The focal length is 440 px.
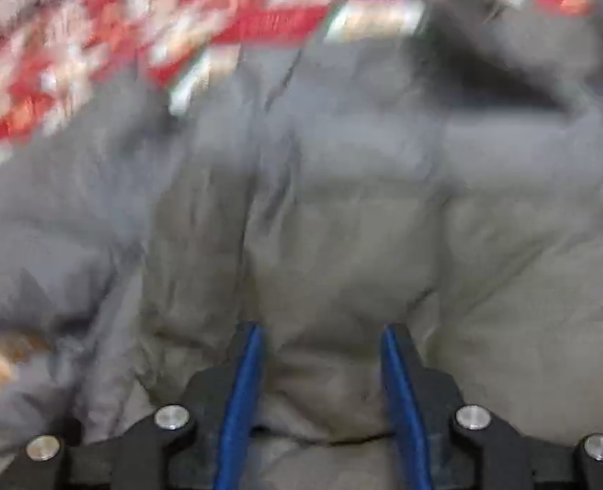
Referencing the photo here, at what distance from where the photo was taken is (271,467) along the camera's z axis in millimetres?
108

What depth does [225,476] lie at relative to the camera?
64mm

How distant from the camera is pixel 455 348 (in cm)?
11.9

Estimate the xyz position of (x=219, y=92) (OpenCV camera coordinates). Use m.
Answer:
(-0.047, -0.085, 0.232)

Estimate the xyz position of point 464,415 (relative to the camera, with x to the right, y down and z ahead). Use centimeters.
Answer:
(2.9, 3.1, 7.0)

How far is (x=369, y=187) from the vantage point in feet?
0.54

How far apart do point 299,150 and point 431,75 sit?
0.09 metres

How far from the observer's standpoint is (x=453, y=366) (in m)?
0.12

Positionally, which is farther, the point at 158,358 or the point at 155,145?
the point at 155,145

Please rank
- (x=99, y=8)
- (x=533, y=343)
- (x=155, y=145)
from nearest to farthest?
(x=533, y=343) → (x=155, y=145) → (x=99, y=8)

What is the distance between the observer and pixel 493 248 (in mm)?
137

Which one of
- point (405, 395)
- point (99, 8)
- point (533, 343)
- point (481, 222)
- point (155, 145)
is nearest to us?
point (405, 395)

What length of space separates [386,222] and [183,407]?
0.326 feet

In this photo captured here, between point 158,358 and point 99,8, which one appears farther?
point 99,8

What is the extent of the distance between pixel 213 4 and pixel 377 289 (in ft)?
1.53

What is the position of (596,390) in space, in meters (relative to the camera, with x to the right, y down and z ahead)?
(0.083, 0.042, 0.097)

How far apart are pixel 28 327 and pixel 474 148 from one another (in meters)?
0.21

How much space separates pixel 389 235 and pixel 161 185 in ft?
0.35

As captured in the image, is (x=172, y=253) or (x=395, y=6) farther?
(x=395, y=6)

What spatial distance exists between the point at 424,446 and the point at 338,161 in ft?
0.43

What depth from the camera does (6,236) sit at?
0.18 m

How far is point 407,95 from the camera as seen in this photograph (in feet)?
0.69

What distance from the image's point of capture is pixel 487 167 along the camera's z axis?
0.531 feet
